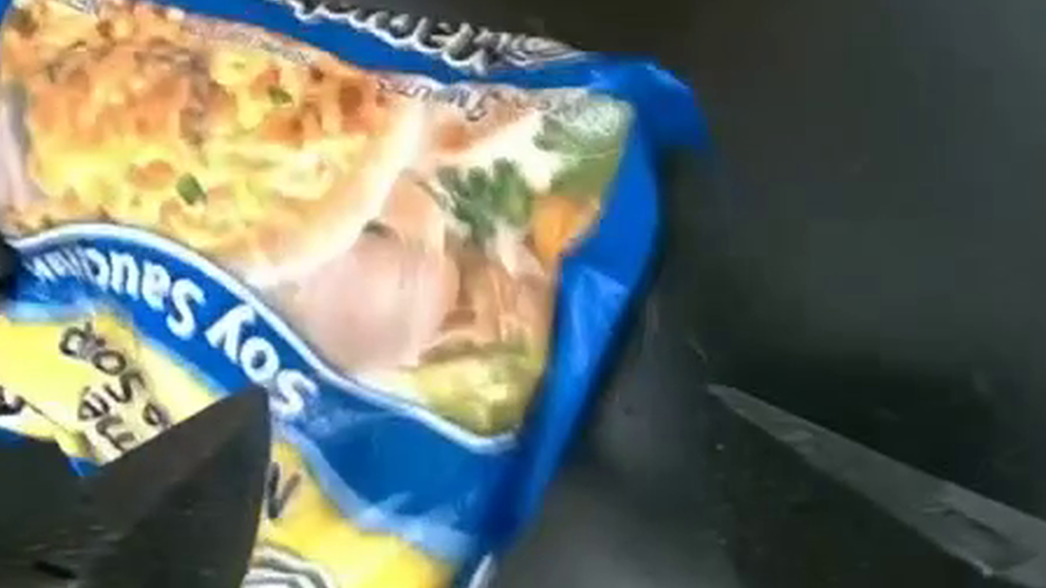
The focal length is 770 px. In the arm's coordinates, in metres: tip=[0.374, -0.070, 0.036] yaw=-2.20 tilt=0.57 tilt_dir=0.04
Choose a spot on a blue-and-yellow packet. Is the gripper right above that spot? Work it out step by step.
Blue-and-yellow packet: at (321, 197)
Where the gripper would land: (506, 431)
Error right in the picture ~ -0.028 m
Error up in the picture ~ 0.035 m
Picture right, in the arm's axes = (cos(yaw), sin(yaw)) = (cos(-2.20), sin(-2.20)) = (-0.589, -0.808)
Picture up, in the arm's axes = (-sin(yaw), cos(yaw)) = (0.808, -0.589)
Move = error right * picture right + error up * picture up = -0.028 * (-0.589, -0.808) + 0.035 * (0.808, -0.589) = (0.045, 0.002) m
Target = tip + move = (0.374, -0.070) + (0.045, 0.002) = (0.419, -0.068) m
Length of the move = sqrt(0.045**2 + 0.002**2) = 0.045 m
Lined up (within 0.02 m)? 0.045 >= 0.02, so no
